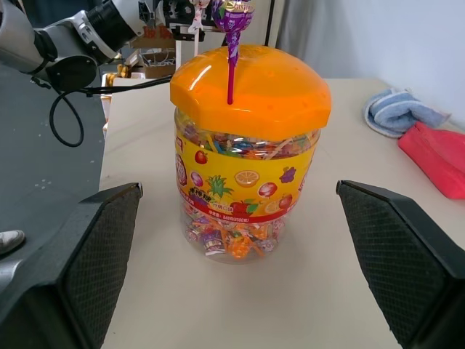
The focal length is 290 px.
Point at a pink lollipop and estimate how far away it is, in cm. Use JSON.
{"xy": [231, 14], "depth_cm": 17.2}
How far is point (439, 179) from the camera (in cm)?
47.0
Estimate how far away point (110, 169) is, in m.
0.422
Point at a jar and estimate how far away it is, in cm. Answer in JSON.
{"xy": [244, 153], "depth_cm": 23.0}
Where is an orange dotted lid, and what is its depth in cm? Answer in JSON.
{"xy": [281, 103], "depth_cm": 21.1}
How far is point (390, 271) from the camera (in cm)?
7.2
